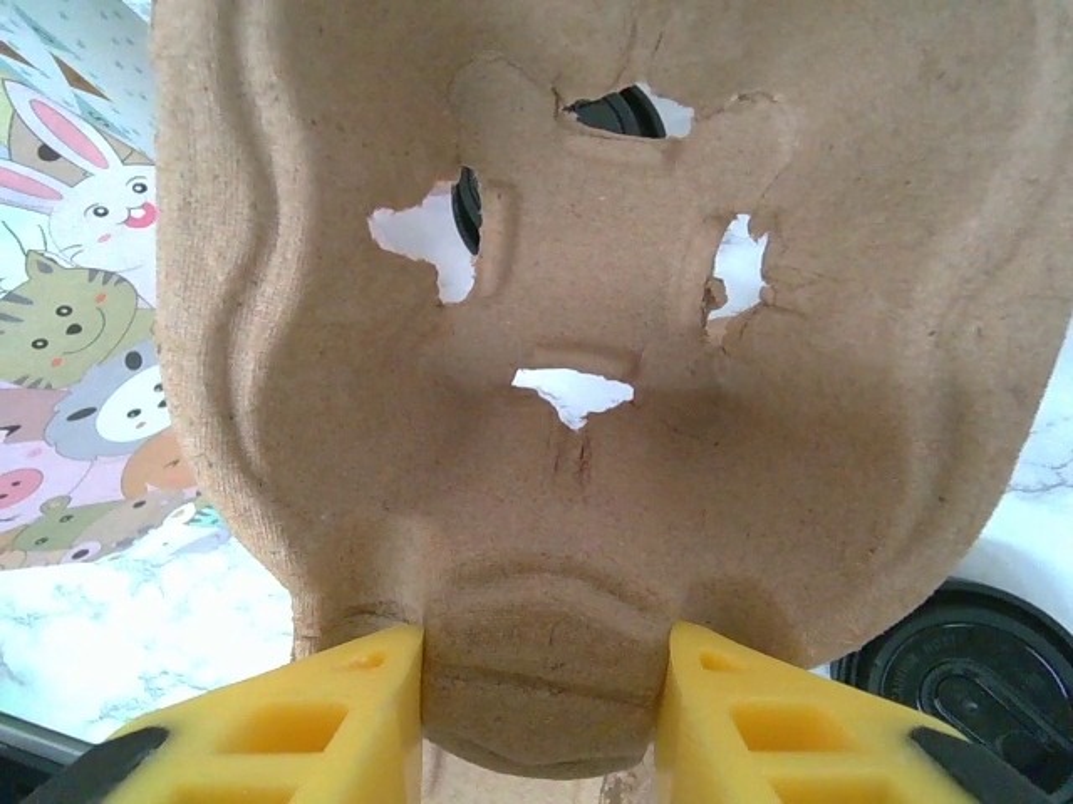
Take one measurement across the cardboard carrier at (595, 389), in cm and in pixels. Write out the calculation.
True size: about 10.3 cm
Opposite edges: (170, 389), (1041, 389)
Size in pixels = 1041 - 170 = 871 px
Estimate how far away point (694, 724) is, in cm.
6.7
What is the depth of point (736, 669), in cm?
7.7
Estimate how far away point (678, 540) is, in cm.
9.4
